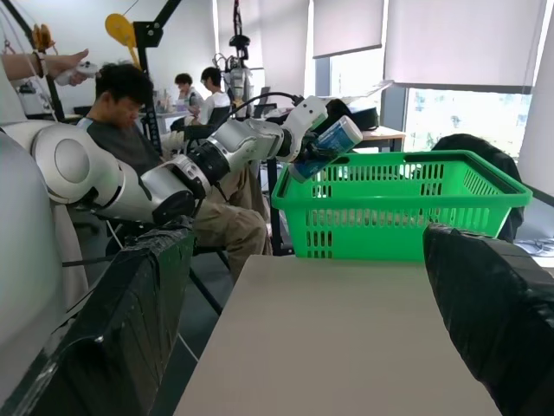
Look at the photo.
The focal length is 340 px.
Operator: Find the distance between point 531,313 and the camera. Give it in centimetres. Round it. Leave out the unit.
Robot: 6
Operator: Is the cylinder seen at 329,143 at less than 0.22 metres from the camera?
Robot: No
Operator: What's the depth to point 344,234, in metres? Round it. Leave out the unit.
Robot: 0.54
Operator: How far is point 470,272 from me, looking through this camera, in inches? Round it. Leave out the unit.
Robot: 3
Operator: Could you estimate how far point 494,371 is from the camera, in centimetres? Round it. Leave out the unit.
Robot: 7
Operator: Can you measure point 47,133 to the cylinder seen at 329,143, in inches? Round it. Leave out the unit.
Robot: 15
